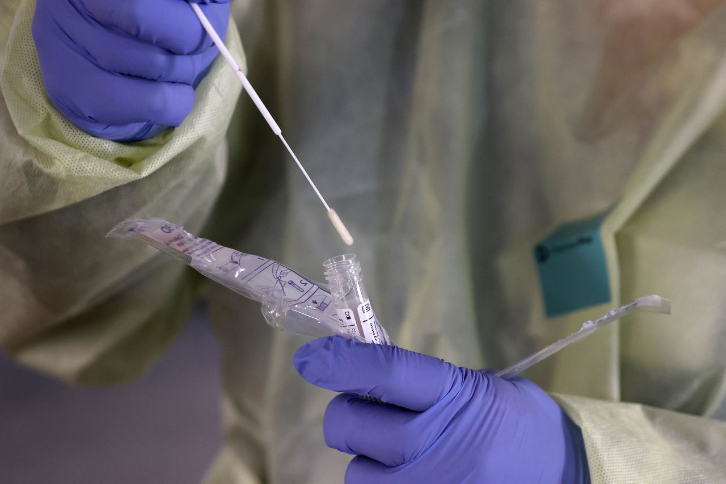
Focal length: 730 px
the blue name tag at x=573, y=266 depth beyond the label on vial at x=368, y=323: 7.7 cm
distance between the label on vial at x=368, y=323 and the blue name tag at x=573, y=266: 14.4 cm
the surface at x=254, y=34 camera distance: 45.4 cm
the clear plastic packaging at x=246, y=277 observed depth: 34.1 cm
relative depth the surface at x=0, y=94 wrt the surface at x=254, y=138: -10.5 cm
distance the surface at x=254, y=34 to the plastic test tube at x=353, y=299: 20.2 cm
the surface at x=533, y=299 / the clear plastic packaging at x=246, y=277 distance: 18.9 cm
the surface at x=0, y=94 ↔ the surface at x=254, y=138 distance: 15.7 cm
